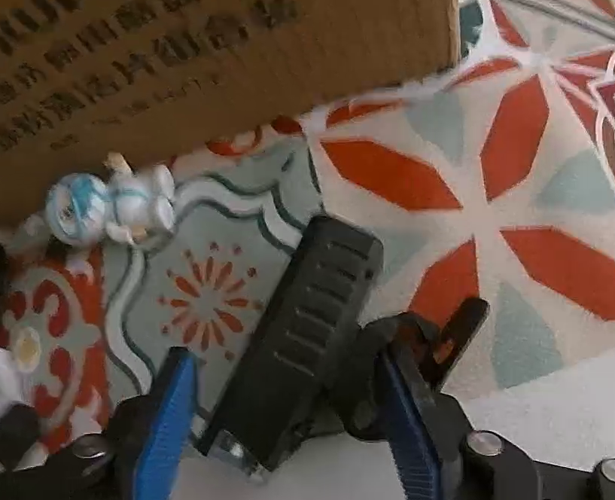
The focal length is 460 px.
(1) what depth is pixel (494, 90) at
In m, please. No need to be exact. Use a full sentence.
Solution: From the lens, pixel (494, 90) is about 0.15 m away.
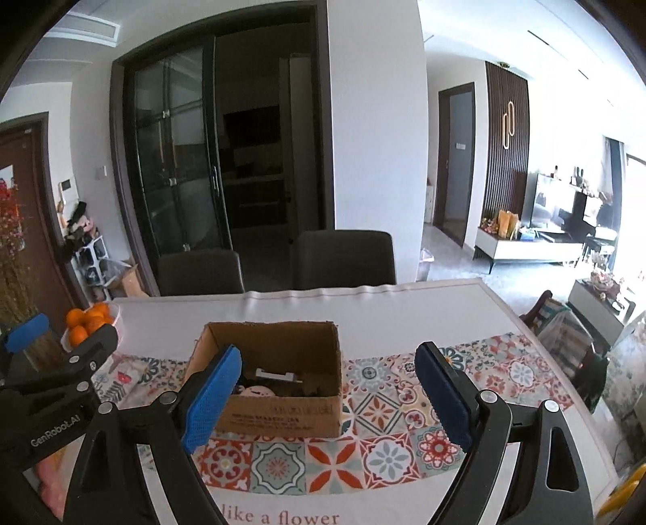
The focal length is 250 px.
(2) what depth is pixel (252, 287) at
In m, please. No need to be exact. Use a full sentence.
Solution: From the lens, pixel (252, 287) is about 2.13 m away.
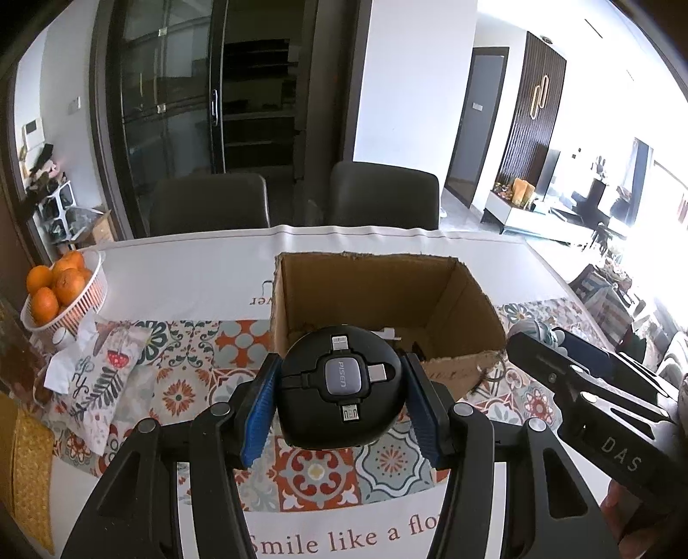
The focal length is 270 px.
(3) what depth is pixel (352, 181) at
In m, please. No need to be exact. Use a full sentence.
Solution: From the lens, pixel (352, 181) is about 0.77 m away.
